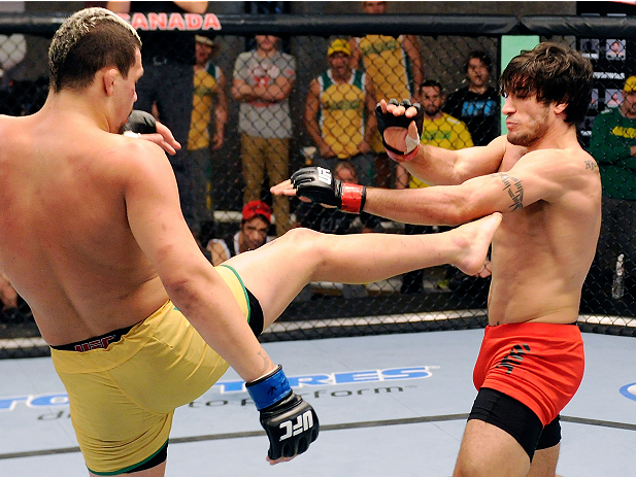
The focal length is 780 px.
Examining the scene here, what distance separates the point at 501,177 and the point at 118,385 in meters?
1.14

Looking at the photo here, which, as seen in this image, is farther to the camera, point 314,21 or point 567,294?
point 314,21

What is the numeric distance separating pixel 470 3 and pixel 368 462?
494 centimetres

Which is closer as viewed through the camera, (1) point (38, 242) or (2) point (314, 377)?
(1) point (38, 242)

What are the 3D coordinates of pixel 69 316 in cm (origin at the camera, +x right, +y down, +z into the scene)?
(-53, 17, 164)

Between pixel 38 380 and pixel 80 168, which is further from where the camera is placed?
pixel 38 380

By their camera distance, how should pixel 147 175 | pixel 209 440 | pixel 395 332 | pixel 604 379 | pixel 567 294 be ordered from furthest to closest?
pixel 395 332, pixel 604 379, pixel 209 440, pixel 567 294, pixel 147 175

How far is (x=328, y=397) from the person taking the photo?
11.8 ft

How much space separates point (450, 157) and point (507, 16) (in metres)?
2.33

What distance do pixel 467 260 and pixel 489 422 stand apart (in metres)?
0.41

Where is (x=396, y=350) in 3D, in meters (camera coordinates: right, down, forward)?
(0.43, 0.62, 4.33)

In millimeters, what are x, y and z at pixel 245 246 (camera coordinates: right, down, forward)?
(-432, 49, 4661)

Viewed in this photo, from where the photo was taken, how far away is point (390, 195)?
2.10 metres

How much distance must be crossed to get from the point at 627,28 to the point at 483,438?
3.12 meters

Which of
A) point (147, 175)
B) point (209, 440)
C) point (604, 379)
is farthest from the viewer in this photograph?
point (604, 379)

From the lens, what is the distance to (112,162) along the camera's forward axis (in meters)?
1.47

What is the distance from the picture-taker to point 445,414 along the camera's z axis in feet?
10.9

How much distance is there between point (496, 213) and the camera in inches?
83.0

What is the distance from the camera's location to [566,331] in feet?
7.06

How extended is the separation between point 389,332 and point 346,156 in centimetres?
114

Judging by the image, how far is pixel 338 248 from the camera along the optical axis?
73.7 inches

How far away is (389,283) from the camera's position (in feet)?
17.2

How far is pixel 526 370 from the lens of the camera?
207 cm
